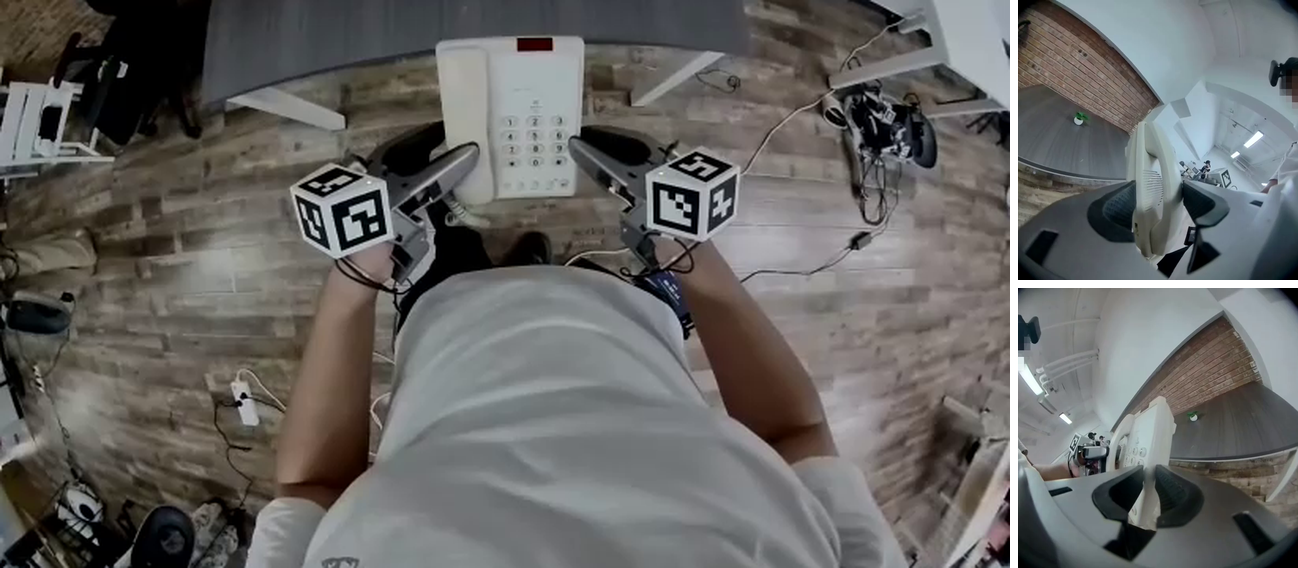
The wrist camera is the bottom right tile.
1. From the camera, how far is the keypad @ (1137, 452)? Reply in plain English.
In camera coordinates, the keypad @ (1137, 452) has a depth of 135 millimeters.
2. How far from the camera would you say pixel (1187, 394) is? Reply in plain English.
The depth of pixel (1187, 394) is 1005 millimeters.
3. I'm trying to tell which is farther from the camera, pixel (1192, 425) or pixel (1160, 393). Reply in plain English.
Between pixel (1192, 425) and pixel (1160, 393), the greater distance from the camera belongs to pixel (1160, 393).
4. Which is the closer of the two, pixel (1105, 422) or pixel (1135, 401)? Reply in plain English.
Weighing pixel (1105, 422) against pixel (1135, 401) for camera distance, the nearer is pixel (1135, 401).
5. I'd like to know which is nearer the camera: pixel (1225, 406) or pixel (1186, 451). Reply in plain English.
Looking at pixel (1225, 406) and pixel (1186, 451), the camera sits closer to pixel (1186, 451).
